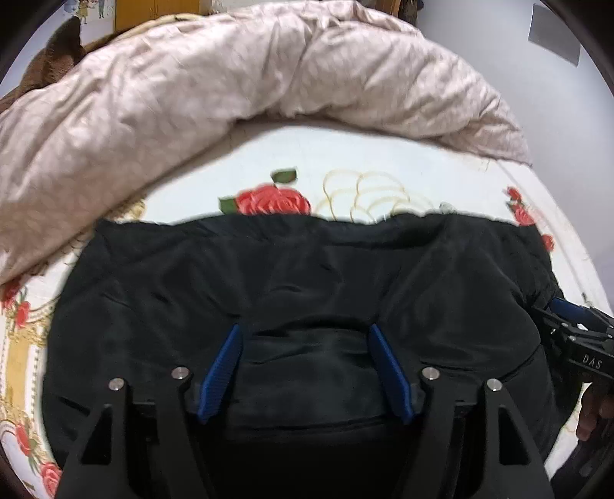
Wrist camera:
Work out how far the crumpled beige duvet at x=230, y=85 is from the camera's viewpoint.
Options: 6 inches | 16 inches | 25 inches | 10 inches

10 inches

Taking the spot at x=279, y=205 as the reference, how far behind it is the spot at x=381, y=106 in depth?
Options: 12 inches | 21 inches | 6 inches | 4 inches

4 inches

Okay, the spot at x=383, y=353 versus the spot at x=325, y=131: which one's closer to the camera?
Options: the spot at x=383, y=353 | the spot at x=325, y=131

the spot at x=383, y=353

